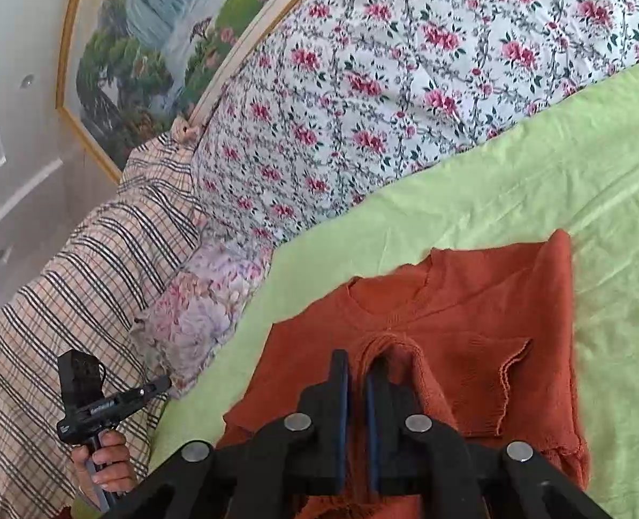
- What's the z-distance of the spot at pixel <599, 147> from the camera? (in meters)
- 0.251 m
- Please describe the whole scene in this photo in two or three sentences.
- A black gripper is holding part of a rust-orange knitted garment that lies on a light green sheet. Floral and checked fabrics are next to it, with a framed landscape picture in the top left corner. On the left, a hand holds another black handheld device.
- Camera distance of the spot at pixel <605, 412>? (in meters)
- 0.122 m
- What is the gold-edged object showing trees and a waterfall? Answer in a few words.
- A framed picture
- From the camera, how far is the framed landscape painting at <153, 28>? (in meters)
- 0.790 m
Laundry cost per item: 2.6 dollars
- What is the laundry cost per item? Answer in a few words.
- 2.6 dollars
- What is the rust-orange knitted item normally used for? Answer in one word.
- Wearing
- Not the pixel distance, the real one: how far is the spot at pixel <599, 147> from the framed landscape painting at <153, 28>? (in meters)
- 1.208 m
